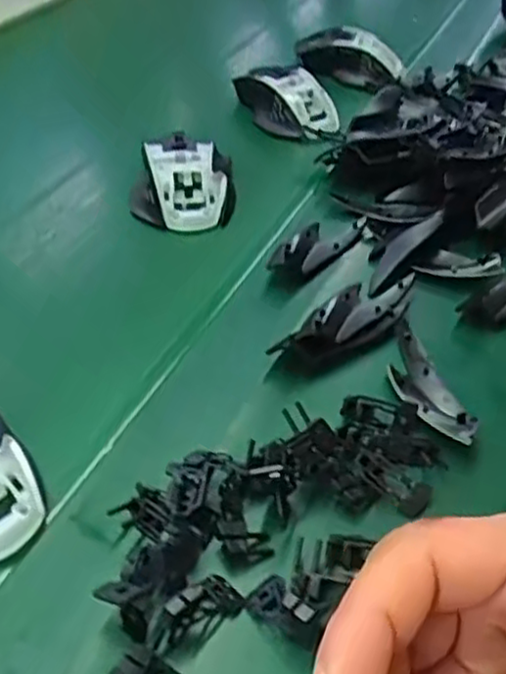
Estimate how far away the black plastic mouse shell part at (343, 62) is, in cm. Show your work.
Endpoints: (299, 40), (400, 77)
Physical size ≈ 10.8 cm
Size in pixels = √((400 - 299)² + (77 - 40)²) = 108 px
Focal length ≈ 730 px
Depth = focal length · physical size / size in pixels = 730 · 10.8 / 108 = 73.0 cm
